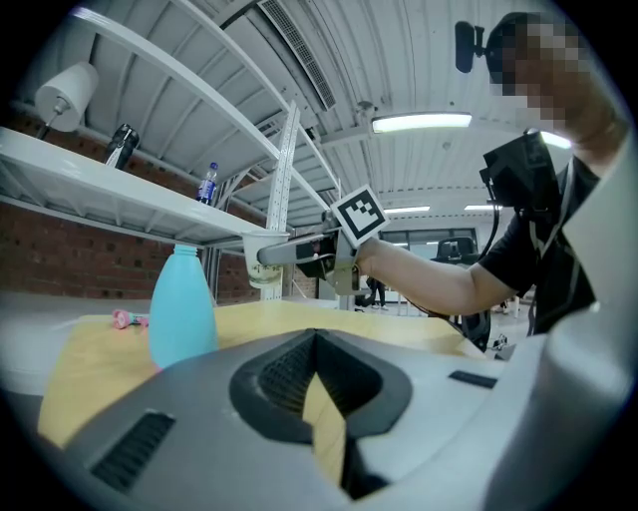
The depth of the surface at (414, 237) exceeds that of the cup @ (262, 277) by 4.497 meters.
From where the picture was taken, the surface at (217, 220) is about 0.392 meters away.
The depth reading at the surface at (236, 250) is 1.046 meters.
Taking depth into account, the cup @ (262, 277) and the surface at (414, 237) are 5.704 meters apart.
